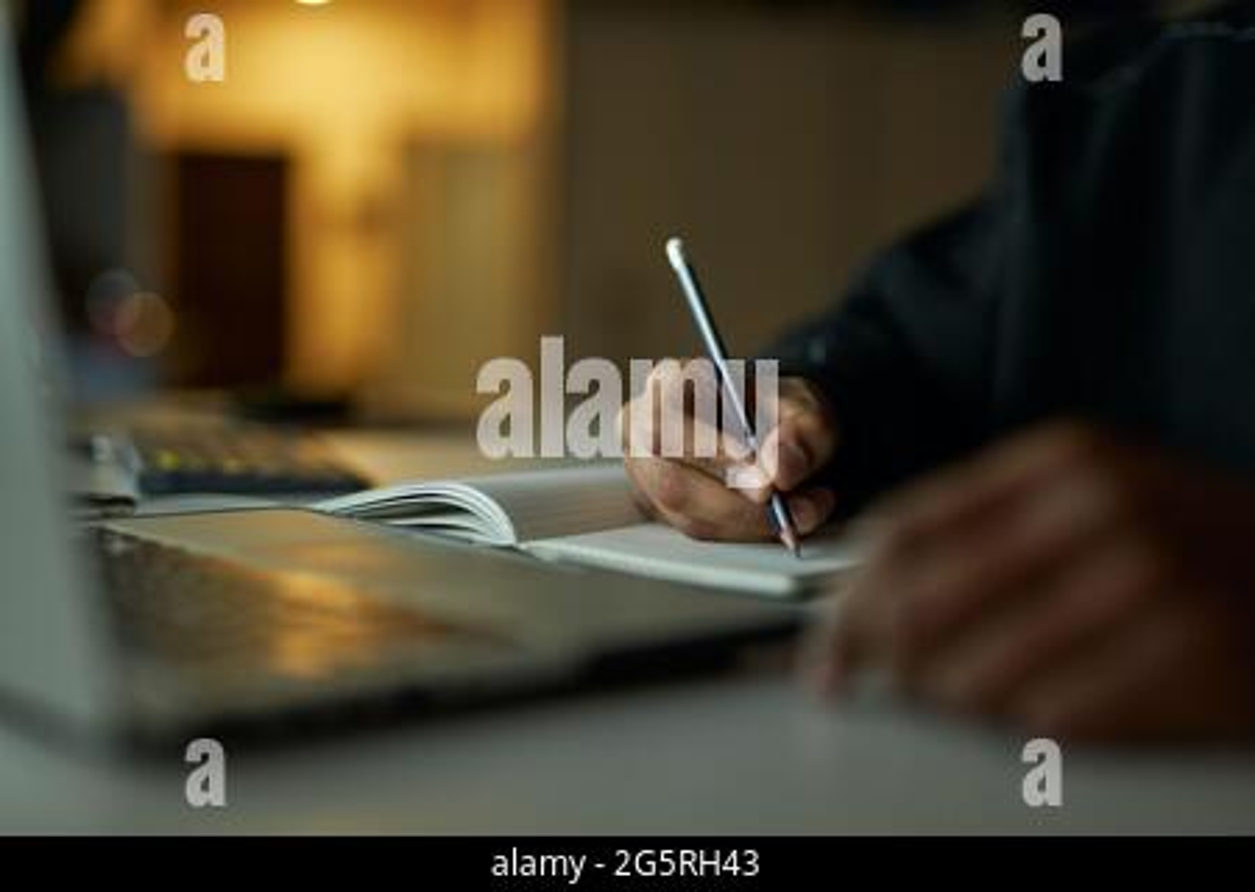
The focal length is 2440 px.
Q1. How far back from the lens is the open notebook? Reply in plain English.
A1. The z-distance from the camera to the open notebook is 4.1 ft.

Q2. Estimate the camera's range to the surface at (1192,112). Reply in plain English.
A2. From the viewpoint of this photo, the surface at (1192,112) is 5.2 ft away.

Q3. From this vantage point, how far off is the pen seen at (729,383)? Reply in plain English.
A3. The pen seen at (729,383) has a depth from the camera of 4.0 ft.

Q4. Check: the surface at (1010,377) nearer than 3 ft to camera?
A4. nope

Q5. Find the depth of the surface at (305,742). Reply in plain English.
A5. Relative to the camera, the surface at (305,742) sits at a depth of 2.9 ft.

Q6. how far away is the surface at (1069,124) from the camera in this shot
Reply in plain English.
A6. The z-distance from the camera to the surface at (1069,124) is 5.3 ft.

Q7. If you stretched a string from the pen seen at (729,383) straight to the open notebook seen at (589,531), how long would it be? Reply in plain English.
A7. Measured point to point, the pen seen at (729,383) and the open notebook seen at (589,531) are 0.3 ft apart.

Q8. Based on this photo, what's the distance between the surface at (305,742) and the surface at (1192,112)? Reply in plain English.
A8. The direct distance between the surface at (305,742) and the surface at (1192,112) works out to 2.9 ft.

